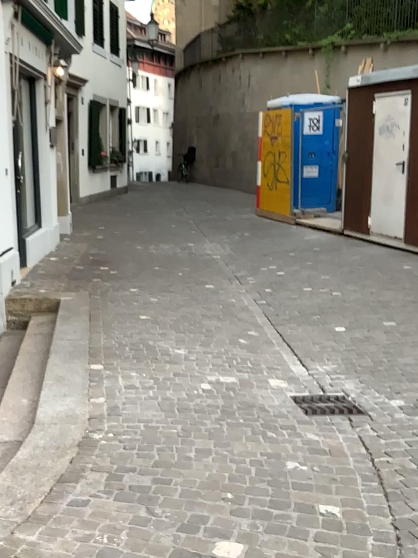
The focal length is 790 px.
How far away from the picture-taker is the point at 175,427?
427 centimetres

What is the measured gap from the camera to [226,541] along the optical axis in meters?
3.03

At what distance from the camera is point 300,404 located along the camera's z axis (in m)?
4.74

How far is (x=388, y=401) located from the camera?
4.85m

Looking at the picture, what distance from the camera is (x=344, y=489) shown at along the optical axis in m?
3.59

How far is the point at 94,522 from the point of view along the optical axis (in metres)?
3.13

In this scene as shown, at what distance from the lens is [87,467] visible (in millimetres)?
3689
